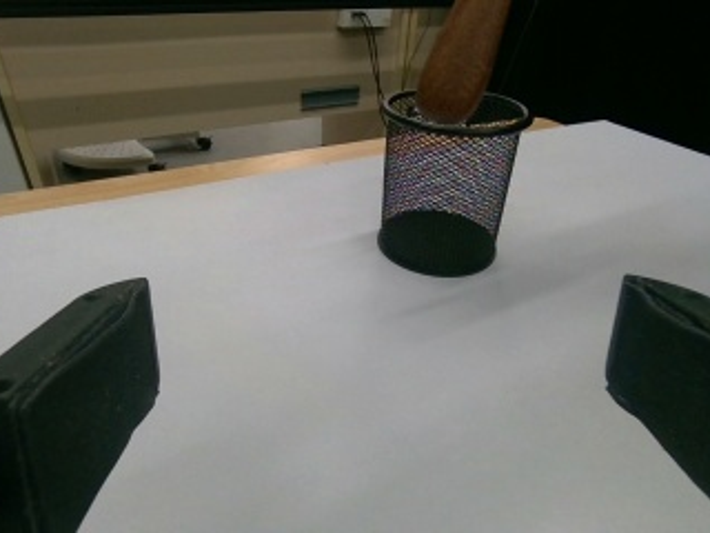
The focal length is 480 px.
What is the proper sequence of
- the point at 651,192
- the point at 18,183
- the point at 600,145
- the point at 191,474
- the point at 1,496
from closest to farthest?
1. the point at 1,496
2. the point at 191,474
3. the point at 651,192
4. the point at 600,145
5. the point at 18,183

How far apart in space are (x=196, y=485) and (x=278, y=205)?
24.7 centimetres

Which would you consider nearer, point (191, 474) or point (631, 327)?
point (631, 327)

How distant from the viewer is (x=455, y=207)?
0.294m

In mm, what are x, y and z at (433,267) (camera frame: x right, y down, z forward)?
(51, 1, 316)

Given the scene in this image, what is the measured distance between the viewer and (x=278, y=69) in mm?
1433

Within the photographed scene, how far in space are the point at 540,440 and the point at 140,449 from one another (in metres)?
0.171

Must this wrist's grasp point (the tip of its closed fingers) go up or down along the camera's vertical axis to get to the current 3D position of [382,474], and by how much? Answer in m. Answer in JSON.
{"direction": "down", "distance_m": 0.076}

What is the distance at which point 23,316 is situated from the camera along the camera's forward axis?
0.261m

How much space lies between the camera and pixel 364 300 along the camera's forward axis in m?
0.290

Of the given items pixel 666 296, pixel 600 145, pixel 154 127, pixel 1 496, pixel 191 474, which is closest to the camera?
pixel 1 496

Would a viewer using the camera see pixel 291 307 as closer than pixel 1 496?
No

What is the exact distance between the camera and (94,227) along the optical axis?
34.8 cm

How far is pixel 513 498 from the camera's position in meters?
0.190

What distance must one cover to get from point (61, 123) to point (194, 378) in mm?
1294

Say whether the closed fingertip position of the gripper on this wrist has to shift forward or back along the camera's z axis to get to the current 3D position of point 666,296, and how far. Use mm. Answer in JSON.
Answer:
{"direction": "back", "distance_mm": 35}

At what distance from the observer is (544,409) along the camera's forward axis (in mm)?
228

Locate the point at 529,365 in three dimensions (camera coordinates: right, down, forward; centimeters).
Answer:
(8.9, 5.1, 25.2)

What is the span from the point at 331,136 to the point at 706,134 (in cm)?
143.0

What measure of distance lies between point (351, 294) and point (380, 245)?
2.38 inches

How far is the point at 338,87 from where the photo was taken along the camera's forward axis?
5.089 feet

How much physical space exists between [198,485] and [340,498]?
0.056 m

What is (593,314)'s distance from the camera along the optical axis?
291mm

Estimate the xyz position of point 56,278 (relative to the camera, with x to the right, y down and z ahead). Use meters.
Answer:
(-0.187, 0.008, 0.292)

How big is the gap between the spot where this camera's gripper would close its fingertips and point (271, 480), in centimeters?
11.4

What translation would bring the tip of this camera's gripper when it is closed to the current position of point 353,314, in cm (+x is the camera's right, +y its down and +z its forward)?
(-0.5, 2.0, 16.5)
